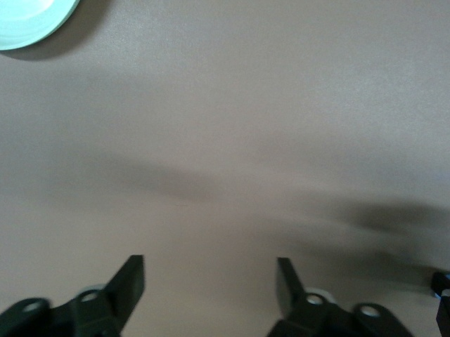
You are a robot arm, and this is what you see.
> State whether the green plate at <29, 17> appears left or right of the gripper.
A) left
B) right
A
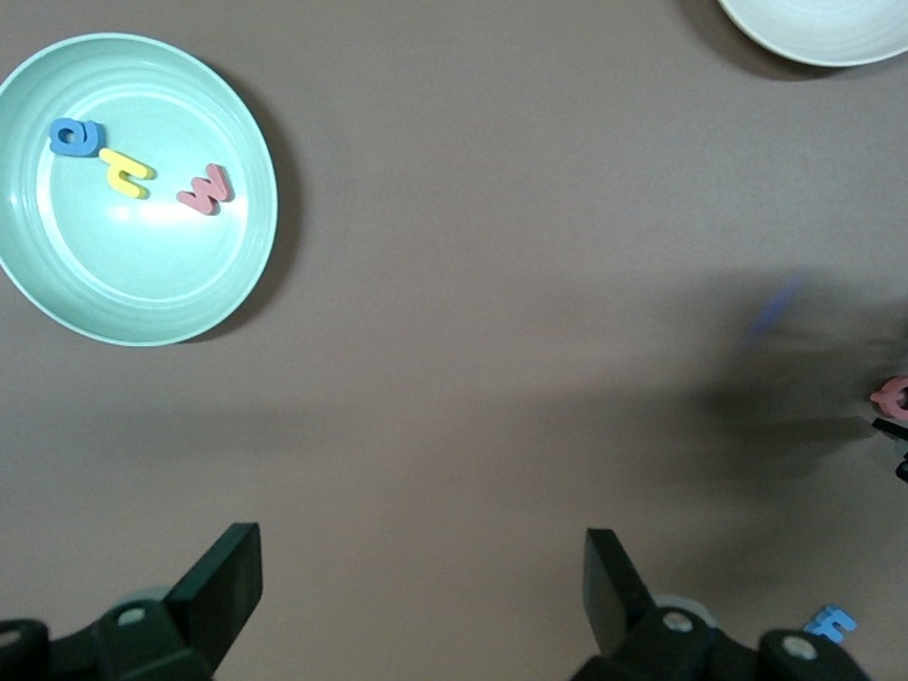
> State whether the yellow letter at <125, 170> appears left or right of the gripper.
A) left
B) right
A
